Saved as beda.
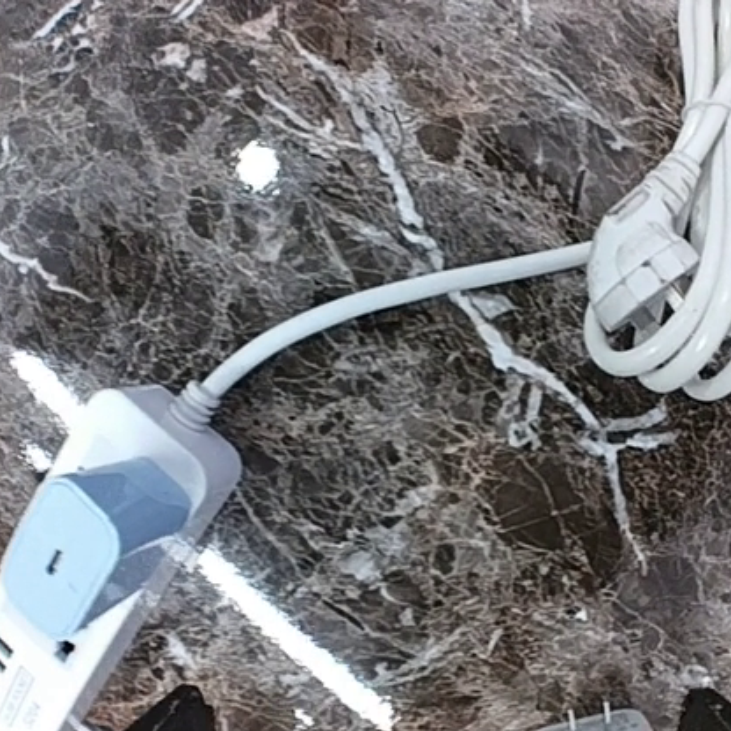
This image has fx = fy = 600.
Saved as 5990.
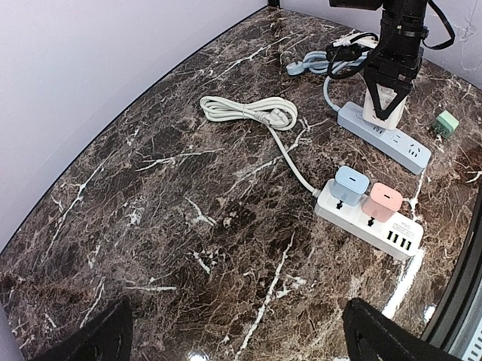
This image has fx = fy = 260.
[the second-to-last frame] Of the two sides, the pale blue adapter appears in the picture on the left.
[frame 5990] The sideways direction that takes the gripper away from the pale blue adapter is left.
